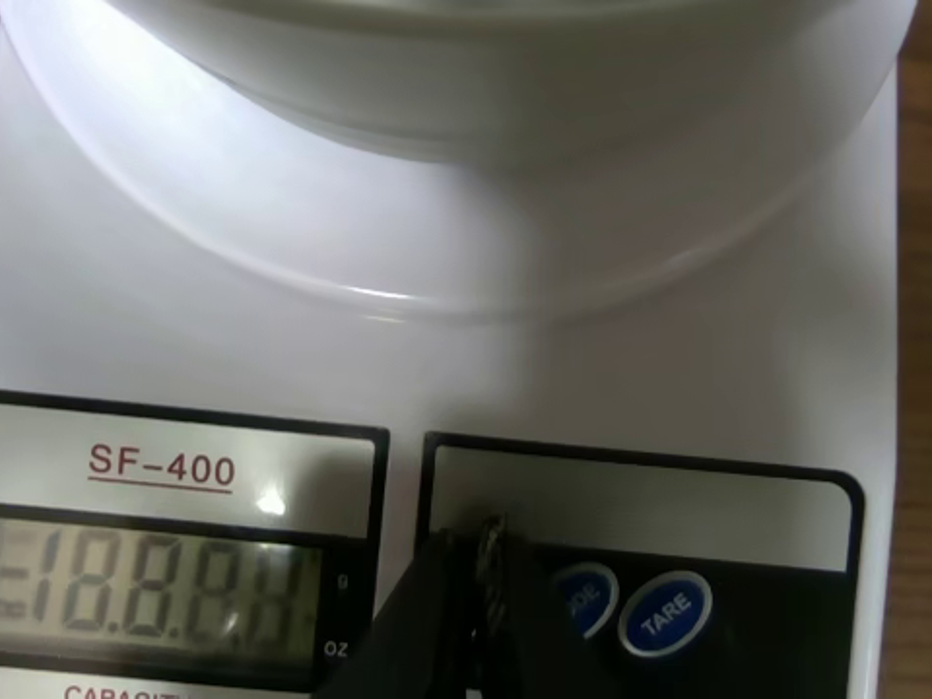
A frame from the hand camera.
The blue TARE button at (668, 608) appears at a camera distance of 3.8 inches.
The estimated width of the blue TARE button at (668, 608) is 0.4 inches.
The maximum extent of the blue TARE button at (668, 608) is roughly 0.6 inches.
